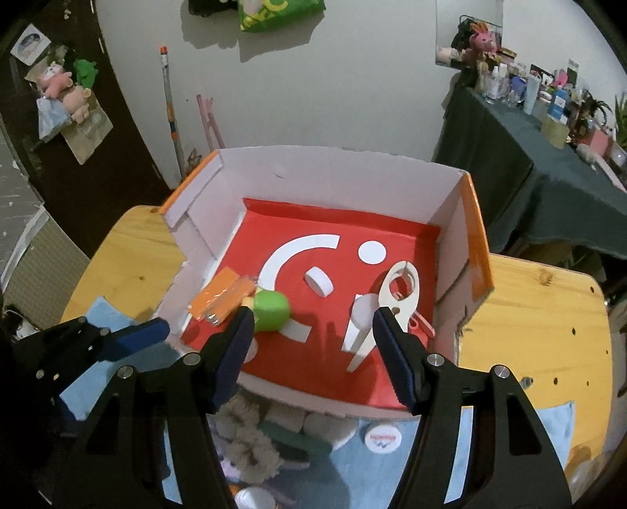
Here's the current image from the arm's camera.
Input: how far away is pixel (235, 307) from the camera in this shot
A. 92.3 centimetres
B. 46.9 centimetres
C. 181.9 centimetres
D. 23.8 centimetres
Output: D. 23.8 centimetres
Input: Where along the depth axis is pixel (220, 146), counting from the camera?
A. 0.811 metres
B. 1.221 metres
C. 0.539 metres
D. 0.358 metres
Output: B. 1.221 metres
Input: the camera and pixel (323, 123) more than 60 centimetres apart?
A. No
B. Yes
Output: B. Yes
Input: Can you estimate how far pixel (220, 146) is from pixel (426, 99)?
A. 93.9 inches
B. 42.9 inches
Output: B. 42.9 inches
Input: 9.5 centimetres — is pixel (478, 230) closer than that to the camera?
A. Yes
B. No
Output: B. No
